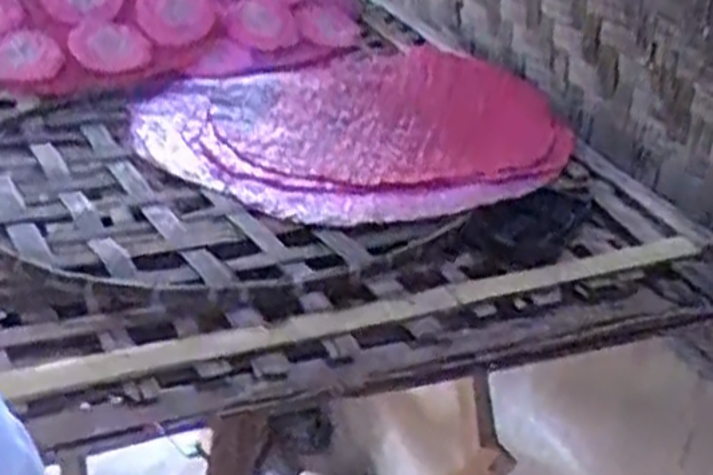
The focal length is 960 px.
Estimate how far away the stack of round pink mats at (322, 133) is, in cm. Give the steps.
Endpoints: (144, 159), (547, 100)
True size ≈ 36.9 cm
Size in pixels = sqrt((547 - 144)^2 + (159 - 100)^2) = 407 px
Distance from the camera = focal length * true size / size in pixels = 960 * 36.9 / 407 = 87.0 cm
